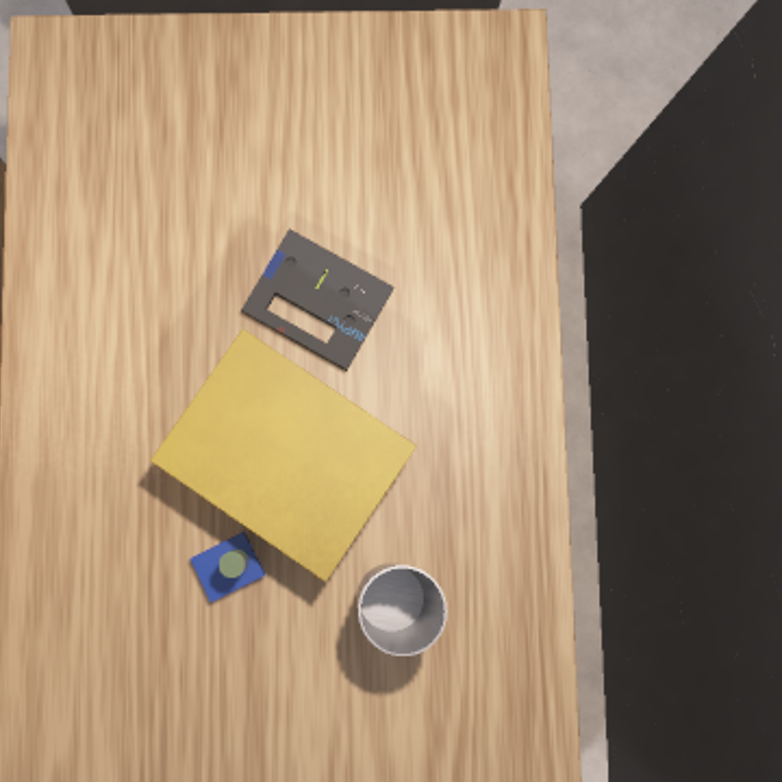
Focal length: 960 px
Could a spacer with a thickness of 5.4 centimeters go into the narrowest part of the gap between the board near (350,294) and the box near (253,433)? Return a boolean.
False

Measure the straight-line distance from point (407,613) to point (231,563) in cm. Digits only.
20.1

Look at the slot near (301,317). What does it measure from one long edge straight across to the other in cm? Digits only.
2.1

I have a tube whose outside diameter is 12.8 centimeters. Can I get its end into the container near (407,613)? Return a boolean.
False

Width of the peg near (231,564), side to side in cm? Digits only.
2.6

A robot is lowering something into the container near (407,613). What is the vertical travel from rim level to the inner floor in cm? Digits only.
13.3

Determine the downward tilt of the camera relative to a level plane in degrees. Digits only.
81

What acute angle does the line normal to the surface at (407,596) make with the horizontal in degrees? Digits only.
90

